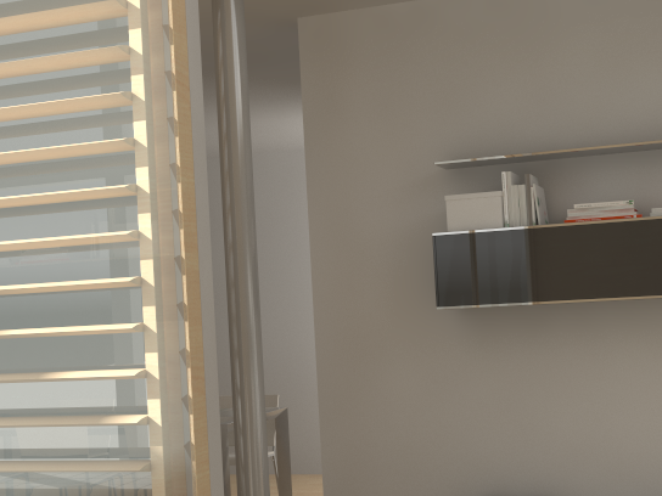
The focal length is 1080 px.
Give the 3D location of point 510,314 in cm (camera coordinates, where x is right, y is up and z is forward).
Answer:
(76, -28, 455)

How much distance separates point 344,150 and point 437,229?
1.82 ft

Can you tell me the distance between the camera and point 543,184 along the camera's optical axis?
4518 millimetres

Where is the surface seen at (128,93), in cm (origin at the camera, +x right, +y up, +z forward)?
(-63, 48, 336)

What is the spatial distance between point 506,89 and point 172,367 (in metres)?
1.98

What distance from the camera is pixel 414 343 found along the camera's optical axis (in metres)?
4.69

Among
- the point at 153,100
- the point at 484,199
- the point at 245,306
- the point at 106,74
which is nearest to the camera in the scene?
the point at 106,74

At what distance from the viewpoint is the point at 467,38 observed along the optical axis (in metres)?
4.65

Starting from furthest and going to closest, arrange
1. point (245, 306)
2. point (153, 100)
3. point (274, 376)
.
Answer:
point (274, 376) → point (245, 306) → point (153, 100)

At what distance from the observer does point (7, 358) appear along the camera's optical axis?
8.89 ft

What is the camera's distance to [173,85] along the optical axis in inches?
144

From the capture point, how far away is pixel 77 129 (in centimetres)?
308

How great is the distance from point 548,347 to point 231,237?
144 centimetres

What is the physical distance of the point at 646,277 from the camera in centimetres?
408

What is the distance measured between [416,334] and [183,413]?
1.44 meters

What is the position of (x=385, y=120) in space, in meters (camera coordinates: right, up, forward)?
(0.24, 0.56, 4.77)

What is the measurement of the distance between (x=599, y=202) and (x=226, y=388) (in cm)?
532

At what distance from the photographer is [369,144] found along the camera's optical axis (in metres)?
4.79

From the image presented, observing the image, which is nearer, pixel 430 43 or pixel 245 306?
pixel 245 306

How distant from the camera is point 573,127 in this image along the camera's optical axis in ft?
14.7

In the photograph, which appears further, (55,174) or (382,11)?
(382,11)

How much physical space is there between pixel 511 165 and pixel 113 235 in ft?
6.48
